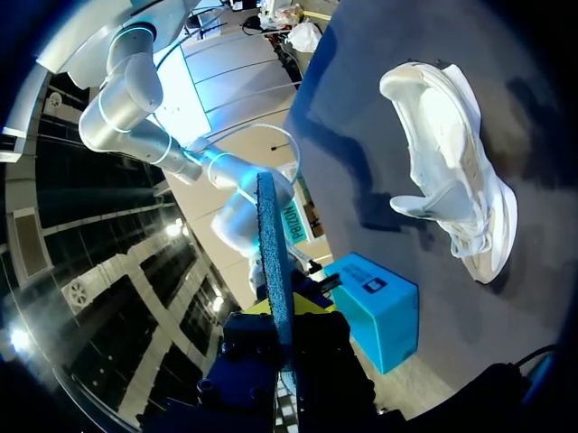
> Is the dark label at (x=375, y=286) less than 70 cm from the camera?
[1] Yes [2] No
[1]
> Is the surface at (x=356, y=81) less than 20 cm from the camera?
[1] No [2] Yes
[1]
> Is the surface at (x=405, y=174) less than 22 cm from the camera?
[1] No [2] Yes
[1]
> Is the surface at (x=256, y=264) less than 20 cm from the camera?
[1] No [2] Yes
[1]
